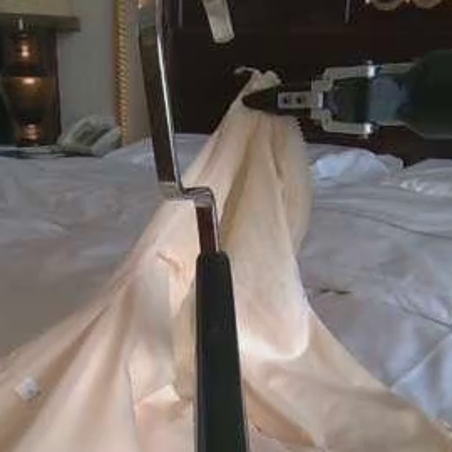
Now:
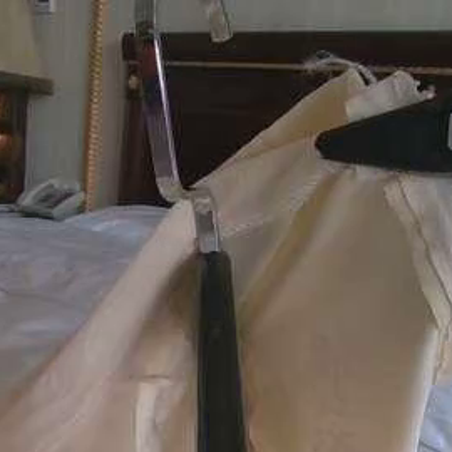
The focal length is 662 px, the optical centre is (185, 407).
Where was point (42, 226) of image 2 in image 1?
[87, 164]
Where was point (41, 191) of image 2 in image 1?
[78, 130]
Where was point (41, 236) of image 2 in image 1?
[88, 173]
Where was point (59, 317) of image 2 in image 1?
[116, 242]
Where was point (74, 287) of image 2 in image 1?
[125, 215]
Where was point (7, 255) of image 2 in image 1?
[62, 193]
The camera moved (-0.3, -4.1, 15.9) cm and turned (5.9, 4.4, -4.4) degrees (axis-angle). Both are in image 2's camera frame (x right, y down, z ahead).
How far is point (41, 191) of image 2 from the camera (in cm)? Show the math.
Same point in image 1: (78, 130)
Lens distortion: small
Corrected for the turn = (78, 130) rotated by (-5.9, -4.4, 4.4) degrees = (49, 195)
Shift in x = 49 - 41 = 8 px, too small to triangulate
Depth ≈ 225.6 cm
